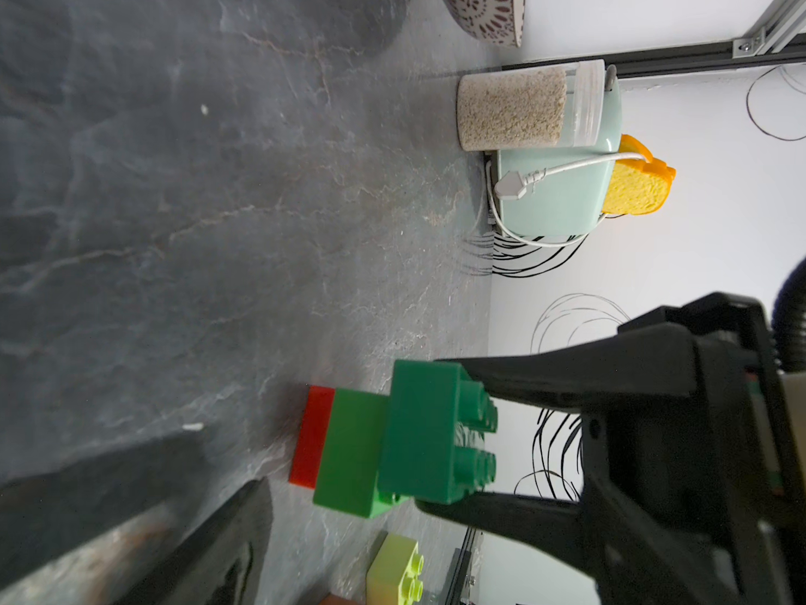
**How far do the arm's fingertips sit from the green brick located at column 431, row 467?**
10 mm

